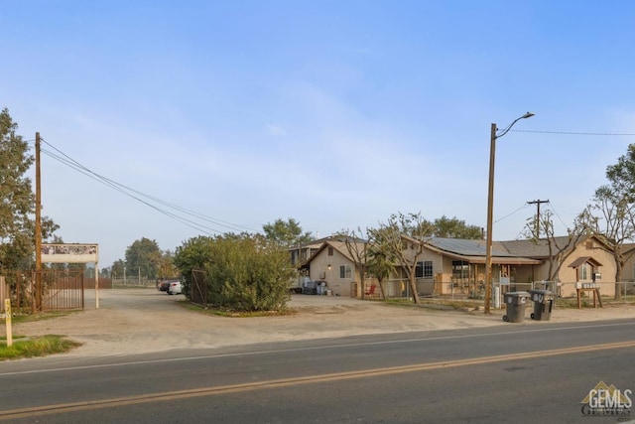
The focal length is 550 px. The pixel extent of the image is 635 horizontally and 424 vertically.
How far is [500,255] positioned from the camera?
40.8m

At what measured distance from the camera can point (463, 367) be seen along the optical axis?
9773mm

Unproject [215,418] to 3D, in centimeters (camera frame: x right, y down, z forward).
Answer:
(-119, 241, 642)

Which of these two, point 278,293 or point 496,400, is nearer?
point 496,400

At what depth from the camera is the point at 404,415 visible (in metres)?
6.47

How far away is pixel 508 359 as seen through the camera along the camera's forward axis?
10656 mm

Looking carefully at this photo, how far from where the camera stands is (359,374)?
30.0 feet

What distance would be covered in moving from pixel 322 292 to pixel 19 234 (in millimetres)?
23101

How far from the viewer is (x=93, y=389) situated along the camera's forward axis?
27.3ft

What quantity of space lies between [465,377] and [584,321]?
14.9 metres

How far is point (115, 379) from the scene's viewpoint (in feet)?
30.2

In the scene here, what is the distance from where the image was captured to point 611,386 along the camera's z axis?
8.00 meters

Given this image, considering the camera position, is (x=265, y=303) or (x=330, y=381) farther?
(x=265, y=303)

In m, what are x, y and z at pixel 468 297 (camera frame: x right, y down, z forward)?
(9.53, 5.38, 34.69)

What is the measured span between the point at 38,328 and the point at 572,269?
36.2 metres

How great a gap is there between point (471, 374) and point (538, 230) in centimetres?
2814

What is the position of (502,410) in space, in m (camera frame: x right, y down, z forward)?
(2.26, 2.42, 6.72)

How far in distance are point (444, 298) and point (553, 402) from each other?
26.7 metres

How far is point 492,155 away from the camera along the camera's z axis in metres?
23.5

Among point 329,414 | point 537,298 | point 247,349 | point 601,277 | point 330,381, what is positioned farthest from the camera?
point 601,277

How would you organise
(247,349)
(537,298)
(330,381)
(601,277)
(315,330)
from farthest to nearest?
(601,277)
(537,298)
(315,330)
(247,349)
(330,381)

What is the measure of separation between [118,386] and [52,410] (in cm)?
158

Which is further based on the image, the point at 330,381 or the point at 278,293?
the point at 278,293
